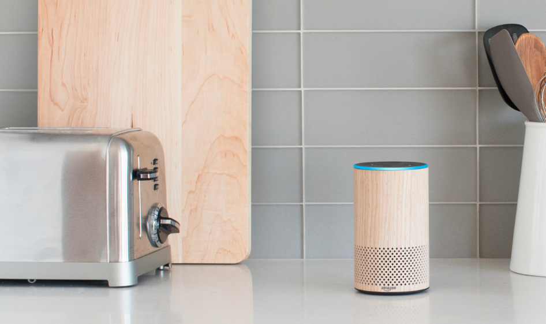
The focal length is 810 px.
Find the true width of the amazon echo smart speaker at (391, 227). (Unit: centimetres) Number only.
8.3
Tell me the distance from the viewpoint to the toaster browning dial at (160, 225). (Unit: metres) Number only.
1.011
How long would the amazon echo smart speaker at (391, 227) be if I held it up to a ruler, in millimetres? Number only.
150
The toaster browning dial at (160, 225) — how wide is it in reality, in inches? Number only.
2.1
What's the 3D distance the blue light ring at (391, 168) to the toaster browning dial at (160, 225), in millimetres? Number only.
297
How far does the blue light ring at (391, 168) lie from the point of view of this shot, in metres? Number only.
0.917
